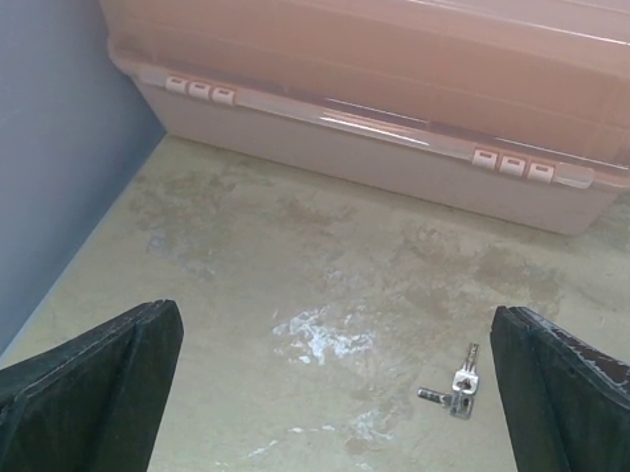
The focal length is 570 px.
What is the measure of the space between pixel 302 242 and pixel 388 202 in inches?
3.39

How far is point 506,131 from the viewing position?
0.39 metres

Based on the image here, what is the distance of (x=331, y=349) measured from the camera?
17.74 inches

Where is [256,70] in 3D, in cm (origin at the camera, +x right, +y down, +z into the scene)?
(-4.3, -12.3, 42.6)

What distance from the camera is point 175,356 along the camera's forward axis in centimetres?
15.0

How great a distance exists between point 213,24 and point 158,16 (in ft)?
0.14

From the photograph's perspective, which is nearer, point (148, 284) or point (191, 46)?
point (191, 46)

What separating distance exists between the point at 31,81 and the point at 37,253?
14.4 centimetres

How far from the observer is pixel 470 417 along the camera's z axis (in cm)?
41.6

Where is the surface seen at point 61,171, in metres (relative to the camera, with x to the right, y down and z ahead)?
(-0.211, -0.054, 0.493)

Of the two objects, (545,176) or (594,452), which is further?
(545,176)

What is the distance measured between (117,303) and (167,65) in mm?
198

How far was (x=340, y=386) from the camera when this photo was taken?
43.6cm

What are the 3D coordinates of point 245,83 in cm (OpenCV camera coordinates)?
(-5.3, -11.7, 44.1)

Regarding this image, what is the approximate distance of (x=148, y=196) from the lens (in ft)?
1.76

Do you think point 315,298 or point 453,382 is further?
point 315,298

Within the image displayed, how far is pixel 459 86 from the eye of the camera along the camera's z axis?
370mm

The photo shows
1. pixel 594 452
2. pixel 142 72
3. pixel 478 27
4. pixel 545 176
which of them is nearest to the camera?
pixel 594 452

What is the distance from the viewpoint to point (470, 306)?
458 mm

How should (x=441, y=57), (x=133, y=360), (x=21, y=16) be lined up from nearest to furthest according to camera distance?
(x=133, y=360)
(x=441, y=57)
(x=21, y=16)

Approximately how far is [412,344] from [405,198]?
0.14m

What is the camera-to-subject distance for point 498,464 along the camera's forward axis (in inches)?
15.67

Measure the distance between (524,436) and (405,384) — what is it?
322 mm
